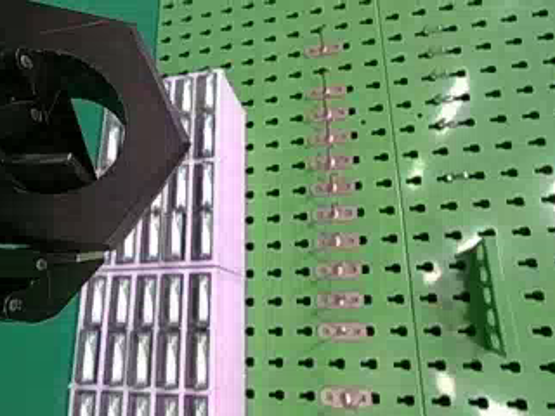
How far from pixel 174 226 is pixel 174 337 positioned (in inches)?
6.14

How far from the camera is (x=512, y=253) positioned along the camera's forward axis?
594 millimetres

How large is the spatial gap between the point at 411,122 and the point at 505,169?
0.555 feet

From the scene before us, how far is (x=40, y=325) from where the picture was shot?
1.574 feet

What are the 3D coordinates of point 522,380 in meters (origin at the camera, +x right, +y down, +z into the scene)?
(0.348, 0.246, 0.546)

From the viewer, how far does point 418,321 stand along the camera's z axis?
59.2cm

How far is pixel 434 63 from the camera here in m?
0.708

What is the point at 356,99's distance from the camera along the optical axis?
719 mm

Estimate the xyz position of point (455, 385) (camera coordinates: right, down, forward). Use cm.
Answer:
(26.1, 26.2, 55.9)

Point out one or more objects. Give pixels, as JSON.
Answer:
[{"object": "black hexagonal nut", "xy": [153, 130]}]

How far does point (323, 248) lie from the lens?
0.651 m

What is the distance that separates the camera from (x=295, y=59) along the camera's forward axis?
769mm

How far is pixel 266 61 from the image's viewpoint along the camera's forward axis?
0.797 metres

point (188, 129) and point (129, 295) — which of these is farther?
point (188, 129)

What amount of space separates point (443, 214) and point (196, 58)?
599 mm

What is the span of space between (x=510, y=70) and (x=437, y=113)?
0.144m

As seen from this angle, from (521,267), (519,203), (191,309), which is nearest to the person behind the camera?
(191,309)

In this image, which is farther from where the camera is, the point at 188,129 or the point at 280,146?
the point at 280,146
